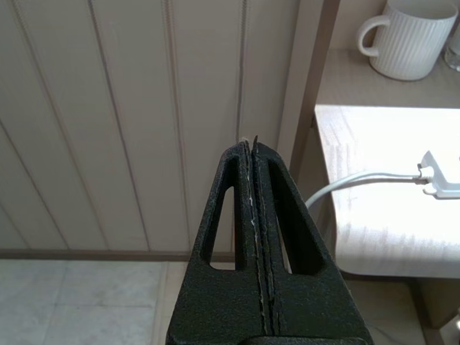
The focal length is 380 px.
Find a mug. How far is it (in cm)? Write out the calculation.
Location: (415, 22)
Endpoints: (372, 17), (441, 50)
Size in pixels = √((441 − 372)² + (50 − 17)²) = 76 px
Real size ≈ 10.2 cm
Depth = focal length × real size ÷ size in pixels = 380 × 10.2 ÷ 76 = 51.0 cm
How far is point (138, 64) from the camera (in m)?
0.66
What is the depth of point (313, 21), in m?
0.44
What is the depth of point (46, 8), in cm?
58.5
